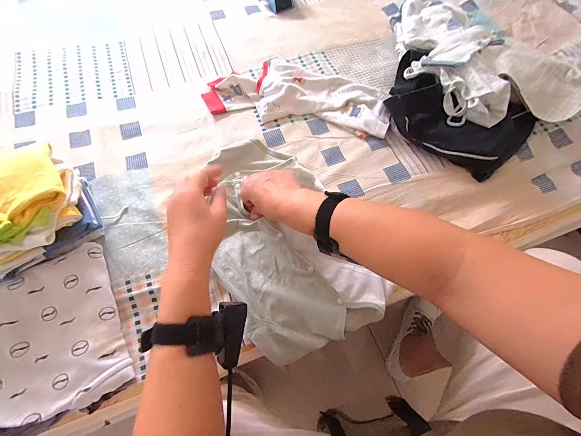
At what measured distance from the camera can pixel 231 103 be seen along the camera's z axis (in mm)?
547

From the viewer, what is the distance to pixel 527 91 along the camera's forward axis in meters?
0.50

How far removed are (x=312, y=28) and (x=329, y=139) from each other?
1.069 ft

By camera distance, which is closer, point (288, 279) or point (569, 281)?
point (569, 281)

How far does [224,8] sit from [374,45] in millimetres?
380

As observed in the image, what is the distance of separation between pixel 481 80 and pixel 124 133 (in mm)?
638

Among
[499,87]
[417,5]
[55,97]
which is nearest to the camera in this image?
[499,87]

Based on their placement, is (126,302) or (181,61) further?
(181,61)

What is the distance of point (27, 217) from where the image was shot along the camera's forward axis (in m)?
0.34

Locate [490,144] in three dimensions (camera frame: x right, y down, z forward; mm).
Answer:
(356, -130, 493)

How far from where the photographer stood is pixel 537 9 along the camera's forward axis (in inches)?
26.40

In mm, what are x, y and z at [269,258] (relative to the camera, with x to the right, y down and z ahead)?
(-33, 64, 434)

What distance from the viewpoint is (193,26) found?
2.135ft

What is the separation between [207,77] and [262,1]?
0.29m

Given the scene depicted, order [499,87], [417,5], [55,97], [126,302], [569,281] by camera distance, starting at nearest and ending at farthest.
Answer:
[569,281] < [126,302] < [499,87] < [55,97] < [417,5]

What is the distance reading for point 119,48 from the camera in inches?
24.13

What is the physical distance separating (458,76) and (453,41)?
0.10 meters

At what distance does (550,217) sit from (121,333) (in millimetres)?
688

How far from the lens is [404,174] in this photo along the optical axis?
1.605 feet

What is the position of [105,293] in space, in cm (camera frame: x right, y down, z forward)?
(-25.4, 10.3, 38.1)

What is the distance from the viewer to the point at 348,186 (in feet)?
1.58

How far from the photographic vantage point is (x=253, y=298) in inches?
15.96

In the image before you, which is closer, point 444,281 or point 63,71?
point 444,281
